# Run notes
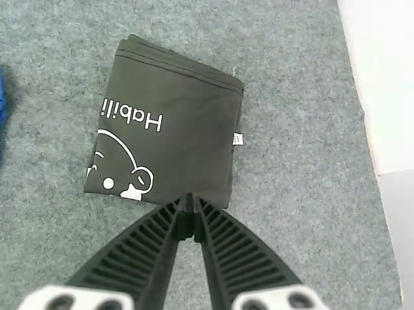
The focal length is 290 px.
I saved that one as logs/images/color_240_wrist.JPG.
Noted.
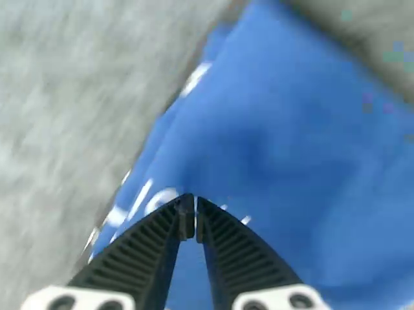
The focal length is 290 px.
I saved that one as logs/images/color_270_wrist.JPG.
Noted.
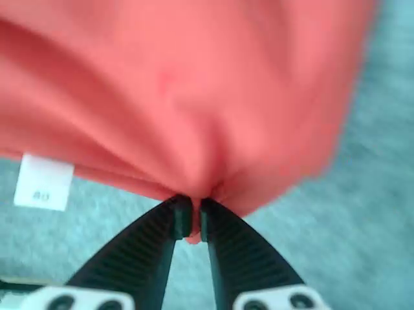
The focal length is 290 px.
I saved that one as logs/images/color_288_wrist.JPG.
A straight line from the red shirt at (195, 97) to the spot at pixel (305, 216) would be 0.087 m long.
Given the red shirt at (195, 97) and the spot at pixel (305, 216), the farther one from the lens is the spot at pixel (305, 216).
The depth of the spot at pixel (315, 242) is 0.165 m.
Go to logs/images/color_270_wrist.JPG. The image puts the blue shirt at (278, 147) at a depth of 0.151 m.
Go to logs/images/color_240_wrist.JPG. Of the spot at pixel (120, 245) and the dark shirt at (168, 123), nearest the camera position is the spot at pixel (120, 245).
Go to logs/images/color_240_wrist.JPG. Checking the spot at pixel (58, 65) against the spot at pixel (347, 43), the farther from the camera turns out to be the spot at pixel (347, 43).
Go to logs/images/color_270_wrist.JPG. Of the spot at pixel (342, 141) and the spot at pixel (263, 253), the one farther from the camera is the spot at pixel (342, 141).
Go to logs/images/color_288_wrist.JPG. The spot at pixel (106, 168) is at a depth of 0.141 m.
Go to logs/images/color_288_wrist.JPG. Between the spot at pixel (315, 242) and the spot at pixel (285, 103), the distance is 0.091 m.
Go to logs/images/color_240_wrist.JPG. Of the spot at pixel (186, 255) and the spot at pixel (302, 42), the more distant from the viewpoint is the spot at pixel (302, 42).
